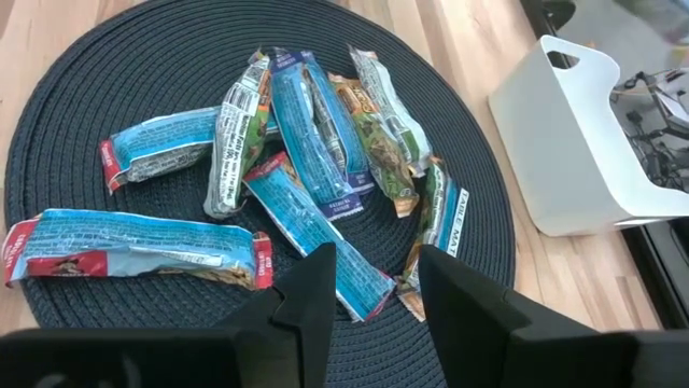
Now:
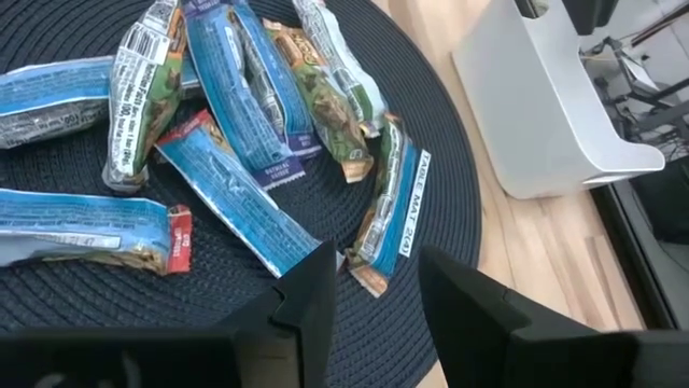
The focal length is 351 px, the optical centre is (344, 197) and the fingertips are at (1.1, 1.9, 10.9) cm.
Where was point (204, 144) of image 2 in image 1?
[283, 182]
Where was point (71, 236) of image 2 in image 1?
[187, 255]
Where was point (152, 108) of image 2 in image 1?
[247, 152]
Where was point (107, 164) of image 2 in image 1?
[210, 196]
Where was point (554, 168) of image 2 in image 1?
[585, 209]
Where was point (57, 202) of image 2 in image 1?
[175, 226]
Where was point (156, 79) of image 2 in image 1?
[250, 128]
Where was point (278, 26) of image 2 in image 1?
[339, 78]
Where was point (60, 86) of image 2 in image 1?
[178, 133]
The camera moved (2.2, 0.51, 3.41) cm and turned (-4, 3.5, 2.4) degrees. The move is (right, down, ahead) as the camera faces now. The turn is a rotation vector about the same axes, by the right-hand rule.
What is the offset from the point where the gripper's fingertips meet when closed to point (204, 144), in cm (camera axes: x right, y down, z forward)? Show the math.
Match in image 1: (283, 182)
Lens distortion: small
Corrected for the turn = (283, 182) rotated by (4, -3.5, -2.4) degrees = (259, 160)
Shift in x = 259 - 204 = 55 px
Pixels from centre = 259 - 344 = -85 px
Depth = (focal length * move right - pixels from centre * move ahead) / shift = (351 * 2.2 - (-85) * 3.41) / 55 = (772.2 - (-289.85)) / 55 = 1062.05 / 55 = 19.3 cm
Right of the camera = (x - centre x) * depth / focal length = (204 - 344) * 19.3 / 351 = -7.7 cm
Down from the camera = (y - centre y) * depth / focal length = (144 - 197) * 19.3 / 351 = -2.9 cm
Offset = (right, down, depth) - fingertips = (-7.7, -2.9, 19.3) - (1.1, 1.9, 10.9) = (-8.8, -4.8, 8.4) cm
Between the fingers? no
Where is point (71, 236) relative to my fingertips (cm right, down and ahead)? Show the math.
Match in image 1: (187, 255)
Lens distortion: small
Corrected for the turn = (187, 255) rotated by (4, -3.5, -2.4) degrees = (164, 238)
Shift in x = 164 - 71 = 93 px
Pixels from centre = 164 - 344 = -180 px
Depth = (focal length * move right - pixels from centre * move ahead) / shift = (351 * 2.2 - (-180) * 3.41) / 93 = (772.2 - (-613.8)) / 93 = 1386 / 93 = 14.9 cm
Right of the camera ~ -11.8 cm
Down from the camera ~ 1.7 cm
Offset = (right, down, depth) - fingertips = (-11.8, 1.7, 14.9) - (1.1, 1.9, 10.9) = (-12.9, -0.2, 4.0) cm
Between the fingers? no
